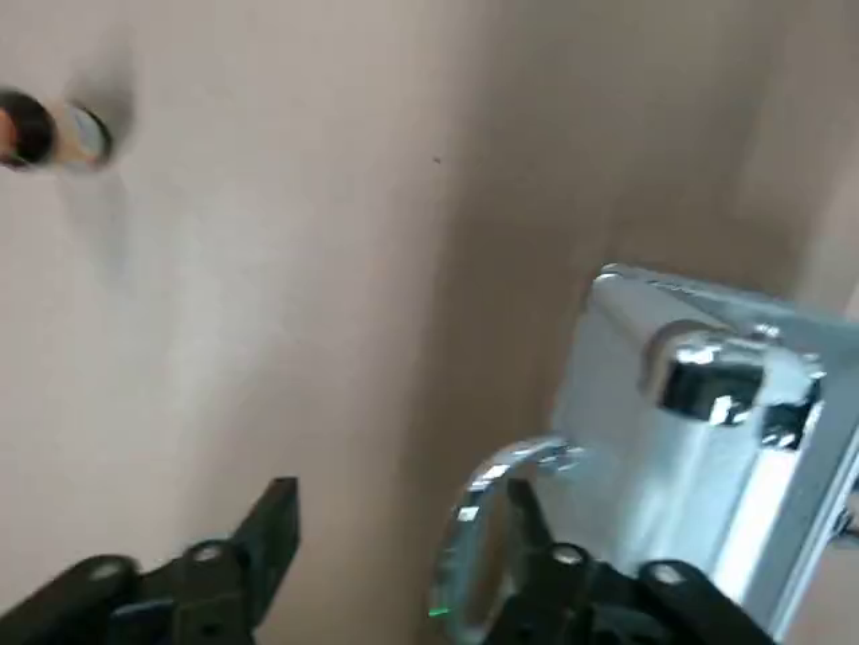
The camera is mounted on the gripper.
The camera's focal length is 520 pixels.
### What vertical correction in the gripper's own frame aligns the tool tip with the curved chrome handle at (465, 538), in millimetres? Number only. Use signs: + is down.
44

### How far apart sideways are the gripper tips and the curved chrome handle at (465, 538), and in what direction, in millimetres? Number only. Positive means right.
21

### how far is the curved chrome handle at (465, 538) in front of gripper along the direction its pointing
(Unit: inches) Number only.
2.3

